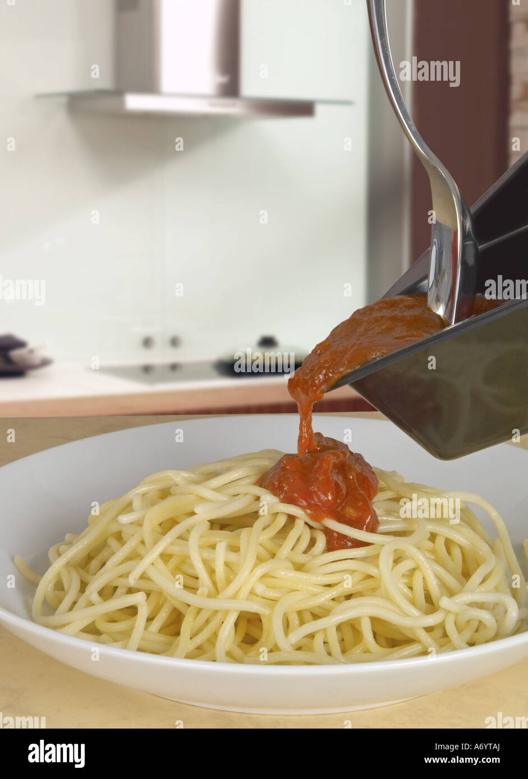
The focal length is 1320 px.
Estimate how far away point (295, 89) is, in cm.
424.8
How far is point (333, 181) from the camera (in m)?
4.297
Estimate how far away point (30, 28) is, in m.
3.872
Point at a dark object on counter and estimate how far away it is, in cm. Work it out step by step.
Location: (260, 360)
Edges: (214, 366), (305, 355)
Size in pixels = √((305 − 214)² + (366 − 355)²) = 92 px
Actual size ≈ 29.0 cm
Depth = focal length × actual size ÷ size in pixels = 1320 × 29.0 ÷ 92 = 416.1 cm
